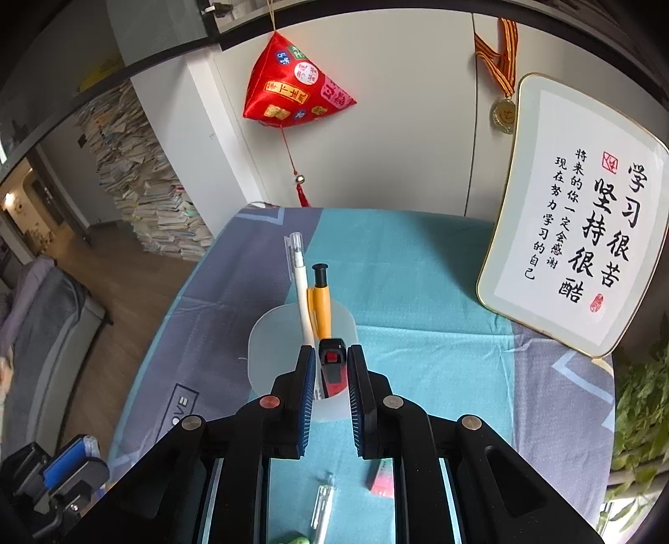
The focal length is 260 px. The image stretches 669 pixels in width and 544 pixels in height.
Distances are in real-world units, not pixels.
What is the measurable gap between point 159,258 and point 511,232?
1668mm

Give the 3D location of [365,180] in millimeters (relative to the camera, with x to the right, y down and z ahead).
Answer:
(75, -240, 548)

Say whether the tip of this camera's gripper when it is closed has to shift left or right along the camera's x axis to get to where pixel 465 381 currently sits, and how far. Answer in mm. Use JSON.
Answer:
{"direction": "right", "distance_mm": 119}

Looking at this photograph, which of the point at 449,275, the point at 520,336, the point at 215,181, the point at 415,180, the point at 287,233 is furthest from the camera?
the point at 215,181

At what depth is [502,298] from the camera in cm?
21.8

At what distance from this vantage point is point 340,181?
572 millimetres

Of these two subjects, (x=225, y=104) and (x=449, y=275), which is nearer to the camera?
(x=449, y=275)

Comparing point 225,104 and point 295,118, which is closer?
point 295,118

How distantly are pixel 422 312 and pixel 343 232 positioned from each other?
0.513 feet

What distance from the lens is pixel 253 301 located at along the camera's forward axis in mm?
302

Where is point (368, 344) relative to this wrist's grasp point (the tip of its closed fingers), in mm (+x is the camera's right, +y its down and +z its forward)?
(34, 20, 113)

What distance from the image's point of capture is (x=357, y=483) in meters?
0.167

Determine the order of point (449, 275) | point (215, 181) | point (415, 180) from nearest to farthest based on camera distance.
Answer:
point (449, 275) → point (415, 180) → point (215, 181)

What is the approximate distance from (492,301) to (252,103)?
40.8cm

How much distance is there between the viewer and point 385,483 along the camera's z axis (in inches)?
6.12

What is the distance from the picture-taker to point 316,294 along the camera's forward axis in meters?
0.147

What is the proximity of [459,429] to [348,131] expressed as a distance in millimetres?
535

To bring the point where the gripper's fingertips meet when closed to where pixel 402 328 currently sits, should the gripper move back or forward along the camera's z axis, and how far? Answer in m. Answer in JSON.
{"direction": "forward", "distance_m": 0.115}

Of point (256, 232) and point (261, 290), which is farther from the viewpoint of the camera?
point (256, 232)

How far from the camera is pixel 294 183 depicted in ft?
2.037

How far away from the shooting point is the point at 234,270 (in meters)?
0.340

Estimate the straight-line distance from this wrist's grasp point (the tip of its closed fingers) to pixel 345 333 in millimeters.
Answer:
27

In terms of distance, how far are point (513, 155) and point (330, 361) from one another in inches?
8.67

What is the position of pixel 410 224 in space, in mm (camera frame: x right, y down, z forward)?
(106, -84, 331)

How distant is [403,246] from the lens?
1.015 ft

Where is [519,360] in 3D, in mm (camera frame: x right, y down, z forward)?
(181, 72, 194)

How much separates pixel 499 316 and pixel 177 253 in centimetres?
146.4
